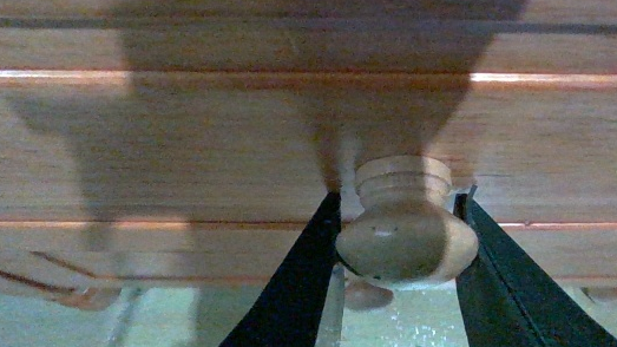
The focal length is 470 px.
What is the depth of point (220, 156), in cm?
8.2
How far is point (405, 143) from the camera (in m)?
0.079
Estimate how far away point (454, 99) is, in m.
0.067
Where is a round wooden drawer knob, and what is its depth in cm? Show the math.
Pixel: (405, 235)
Endpoints: (404, 155), (408, 282)
Size in the image = √((408 − 404)² + (282 − 155)²) = 127 px
Real size ≈ 2.1 cm
Depth = focal length × real size / size in the image = 470 × 2.1 / 127 = 7.8 cm
